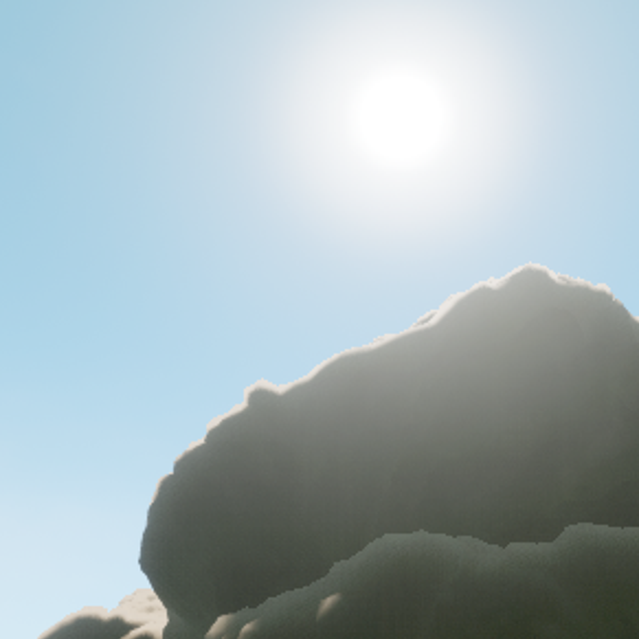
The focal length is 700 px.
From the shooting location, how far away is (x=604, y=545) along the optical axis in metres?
23.8

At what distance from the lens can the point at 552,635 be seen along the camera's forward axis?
63.4 ft

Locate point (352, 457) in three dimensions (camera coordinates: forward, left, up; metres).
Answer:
(43.06, -2.20, -8.81)

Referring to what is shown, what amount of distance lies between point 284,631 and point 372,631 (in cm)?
269

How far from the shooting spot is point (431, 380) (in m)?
42.3

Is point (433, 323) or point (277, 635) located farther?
point (433, 323)

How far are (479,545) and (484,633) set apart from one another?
22.5 feet

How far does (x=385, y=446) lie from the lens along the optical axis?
41135 millimetres

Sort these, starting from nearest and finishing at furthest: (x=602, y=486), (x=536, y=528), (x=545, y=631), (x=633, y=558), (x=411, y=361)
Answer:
1. (x=545, y=631)
2. (x=633, y=558)
3. (x=536, y=528)
4. (x=602, y=486)
5. (x=411, y=361)

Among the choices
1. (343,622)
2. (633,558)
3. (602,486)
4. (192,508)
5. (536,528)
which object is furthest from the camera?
(192,508)

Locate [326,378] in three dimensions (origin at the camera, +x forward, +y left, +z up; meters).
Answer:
(46.63, -0.68, -4.23)

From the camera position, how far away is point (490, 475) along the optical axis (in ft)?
127

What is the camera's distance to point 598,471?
40.2 metres

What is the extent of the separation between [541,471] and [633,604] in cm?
1662

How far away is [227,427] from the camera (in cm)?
5172

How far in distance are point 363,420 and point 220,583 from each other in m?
14.0

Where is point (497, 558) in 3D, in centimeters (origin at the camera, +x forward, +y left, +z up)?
(2205, -588, -805)

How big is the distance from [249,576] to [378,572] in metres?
24.3

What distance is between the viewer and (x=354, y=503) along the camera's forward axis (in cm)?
4201

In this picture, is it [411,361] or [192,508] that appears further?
[192,508]

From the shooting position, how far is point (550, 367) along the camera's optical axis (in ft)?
135

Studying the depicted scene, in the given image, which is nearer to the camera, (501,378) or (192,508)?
(501,378)

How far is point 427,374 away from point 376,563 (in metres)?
21.1
